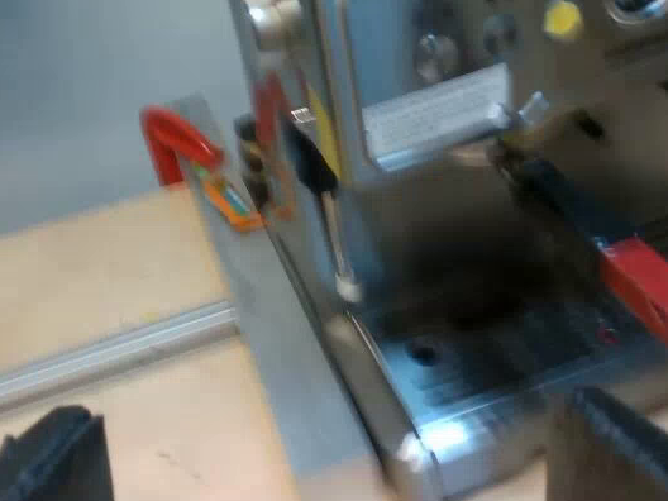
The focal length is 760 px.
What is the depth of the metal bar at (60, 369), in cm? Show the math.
Actual size ≈ 3.0 cm
Opposite edges: (56, 355), (68, 389)
Apparent size = √((68 − 56)² + (389 − 355)²) = 36 px
Depth = focal length × actual size ÷ apparent size = 760 × 3.0 ÷ 36 = 63.3 cm
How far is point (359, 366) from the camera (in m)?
0.51
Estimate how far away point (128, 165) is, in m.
1.40
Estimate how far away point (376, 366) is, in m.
0.50
